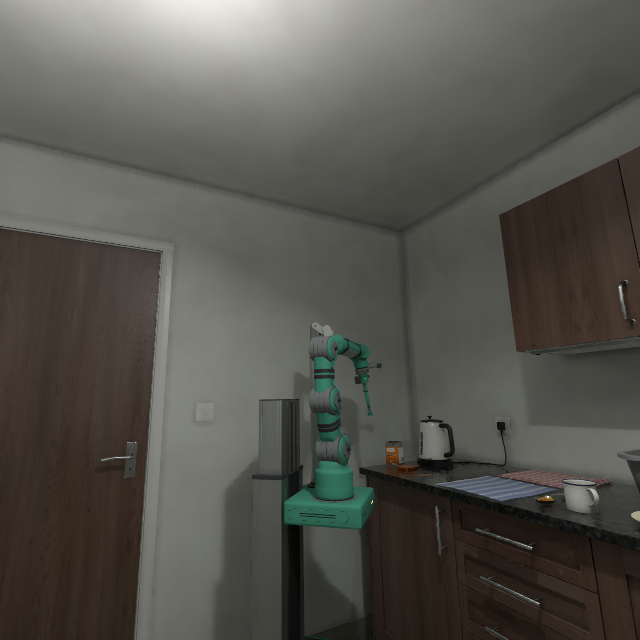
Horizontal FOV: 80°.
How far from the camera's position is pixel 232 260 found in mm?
2088

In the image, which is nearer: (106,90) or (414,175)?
(106,90)

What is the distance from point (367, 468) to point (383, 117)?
161.9 centimetres

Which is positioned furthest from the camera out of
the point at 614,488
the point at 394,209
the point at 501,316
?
the point at 394,209

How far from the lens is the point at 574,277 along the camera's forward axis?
4.431ft

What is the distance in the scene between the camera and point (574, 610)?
3.440ft

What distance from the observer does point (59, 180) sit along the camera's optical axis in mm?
1757

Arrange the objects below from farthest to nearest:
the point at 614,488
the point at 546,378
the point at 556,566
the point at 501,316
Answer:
the point at 501,316
the point at 546,378
the point at 614,488
the point at 556,566

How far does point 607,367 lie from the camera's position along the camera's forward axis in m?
1.527

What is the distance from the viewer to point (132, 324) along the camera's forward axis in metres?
1.793

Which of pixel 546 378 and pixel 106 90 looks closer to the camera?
pixel 106 90

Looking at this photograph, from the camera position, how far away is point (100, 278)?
176.5 centimetres

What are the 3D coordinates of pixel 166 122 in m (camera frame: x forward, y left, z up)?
(1.617, 0.656, 0.843)

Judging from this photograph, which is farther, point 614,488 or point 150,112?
point 150,112

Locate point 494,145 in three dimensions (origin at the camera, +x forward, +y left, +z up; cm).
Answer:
(181.1, -83.5, 83.5)

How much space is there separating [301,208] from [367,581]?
7.217 ft

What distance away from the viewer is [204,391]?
6.183 feet

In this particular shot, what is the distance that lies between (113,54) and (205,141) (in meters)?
0.487

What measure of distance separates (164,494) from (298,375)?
2.842ft

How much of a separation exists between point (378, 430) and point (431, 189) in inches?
57.76

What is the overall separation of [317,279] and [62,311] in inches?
51.82

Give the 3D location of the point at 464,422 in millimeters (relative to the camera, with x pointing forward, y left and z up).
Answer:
(2120, -809, -574)

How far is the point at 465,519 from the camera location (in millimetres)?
1385
